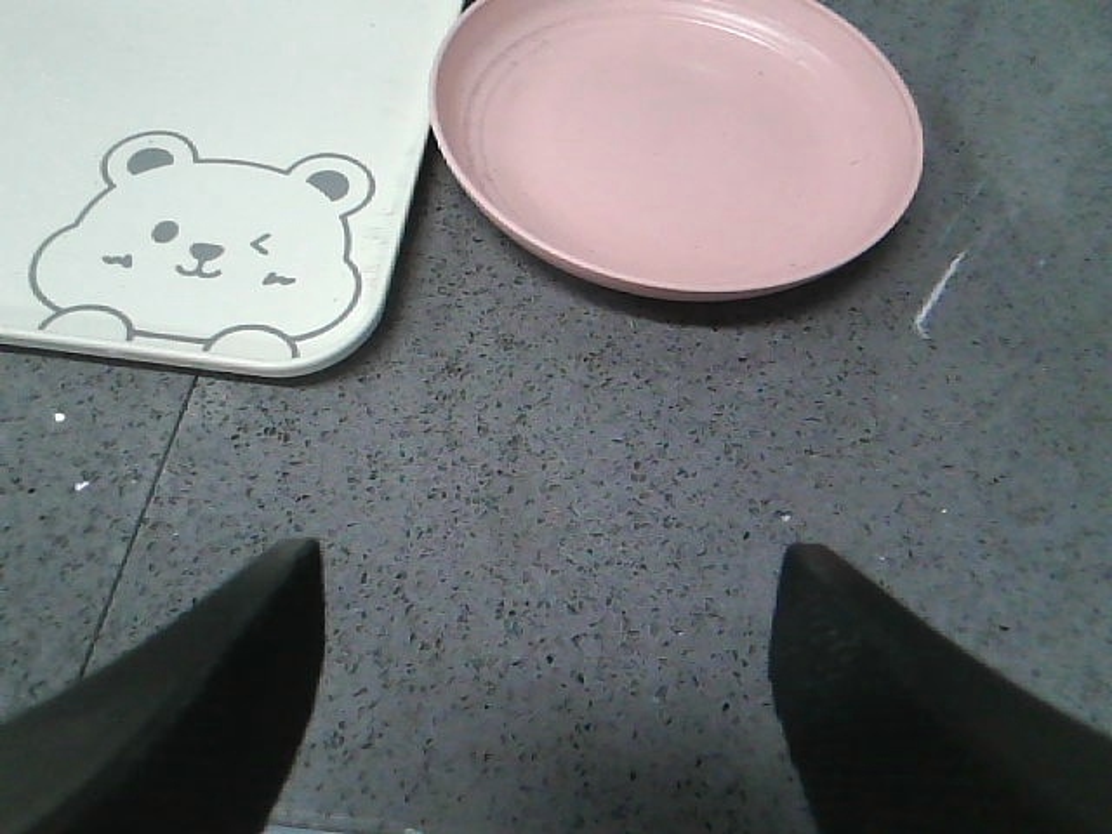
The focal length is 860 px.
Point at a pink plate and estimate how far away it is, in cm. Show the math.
Position in the image: (678, 148)
Endpoints: (443, 150), (921, 150)
Apparent span = 921 - 443 = 478 px
Actual span ≈ 18.7 cm
Distance from the camera = focal length * actual span / apparent span = 860 * 18.7 / 478 = 33.6 cm
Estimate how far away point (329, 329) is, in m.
0.30
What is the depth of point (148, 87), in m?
0.36
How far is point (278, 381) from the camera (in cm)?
29.6
